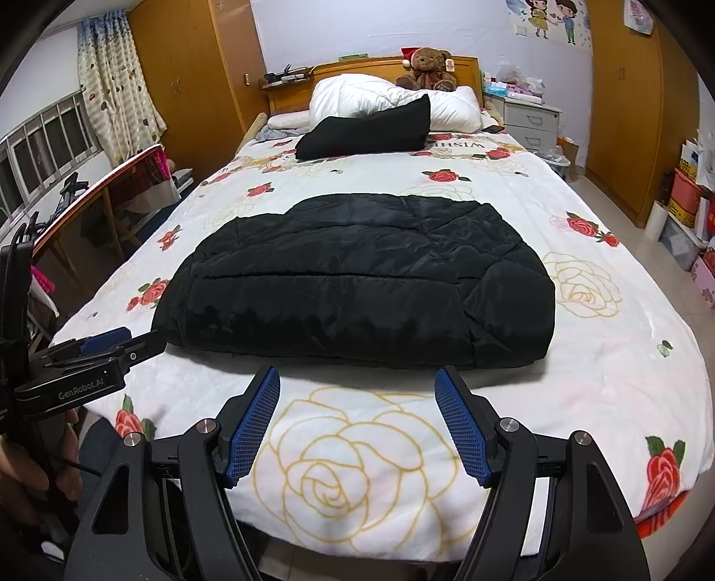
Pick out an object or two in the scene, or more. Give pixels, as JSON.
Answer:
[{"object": "bed", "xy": [626, 358]}]

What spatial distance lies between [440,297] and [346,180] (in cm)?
63.8

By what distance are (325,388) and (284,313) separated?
83mm

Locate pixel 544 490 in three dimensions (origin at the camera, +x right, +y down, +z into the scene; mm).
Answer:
(158, 159, 146)

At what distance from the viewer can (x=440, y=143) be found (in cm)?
96.8

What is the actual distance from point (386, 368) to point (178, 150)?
2.04 meters

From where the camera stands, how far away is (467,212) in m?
0.34

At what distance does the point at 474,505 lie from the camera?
0.15 m

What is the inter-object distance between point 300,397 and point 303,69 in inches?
78.45

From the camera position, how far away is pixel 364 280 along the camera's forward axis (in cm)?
23.9

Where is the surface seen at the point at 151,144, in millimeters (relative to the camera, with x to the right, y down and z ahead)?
(-1396, -1066, 1262)

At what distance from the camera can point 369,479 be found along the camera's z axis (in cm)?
18.0

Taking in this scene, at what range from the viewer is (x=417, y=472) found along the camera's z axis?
0.18 m

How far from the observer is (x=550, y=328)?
0.667ft

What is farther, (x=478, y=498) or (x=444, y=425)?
(x=444, y=425)

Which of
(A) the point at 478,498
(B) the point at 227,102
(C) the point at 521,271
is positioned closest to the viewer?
(A) the point at 478,498

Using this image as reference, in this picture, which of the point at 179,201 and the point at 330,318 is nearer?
the point at 330,318

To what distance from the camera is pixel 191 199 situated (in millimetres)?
962
